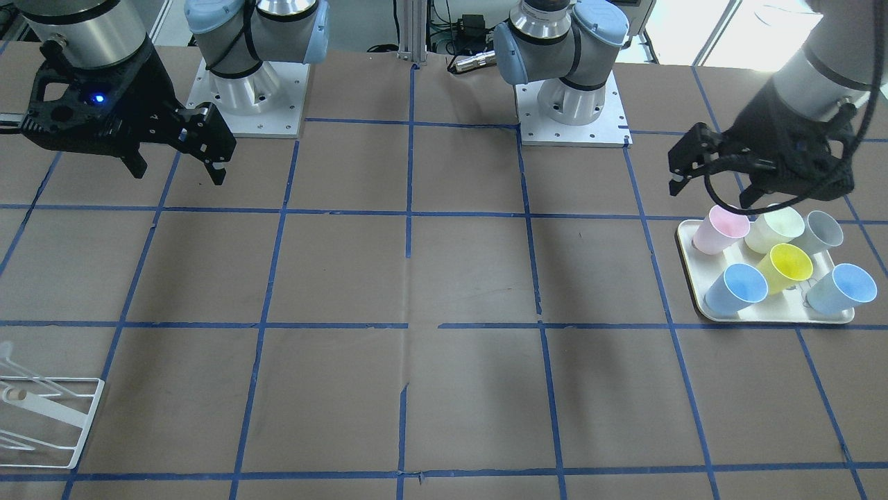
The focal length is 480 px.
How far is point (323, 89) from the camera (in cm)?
113.9
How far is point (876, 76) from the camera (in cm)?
38.2
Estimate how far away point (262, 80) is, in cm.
103.4
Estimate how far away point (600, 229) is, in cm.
97.6
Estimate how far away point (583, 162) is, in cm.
105.7
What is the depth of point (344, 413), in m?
0.77
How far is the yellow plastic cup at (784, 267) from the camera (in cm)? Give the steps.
Physical size ≈ 7.3 cm
Edges: (774, 249), (795, 285)
Size in pixels = √((795 − 774)² + (285 − 249)²) = 42 px
Depth = focal length × physical size ÷ size in pixels = 480 × 7.3 ÷ 42 = 83.4 cm
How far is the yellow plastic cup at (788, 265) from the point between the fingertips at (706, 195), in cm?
43.5
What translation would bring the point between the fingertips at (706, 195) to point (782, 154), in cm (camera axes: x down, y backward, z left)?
-2.4, 13.1, -0.4
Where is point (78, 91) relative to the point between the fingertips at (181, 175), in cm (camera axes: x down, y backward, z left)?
-4.0, 17.0, -1.0
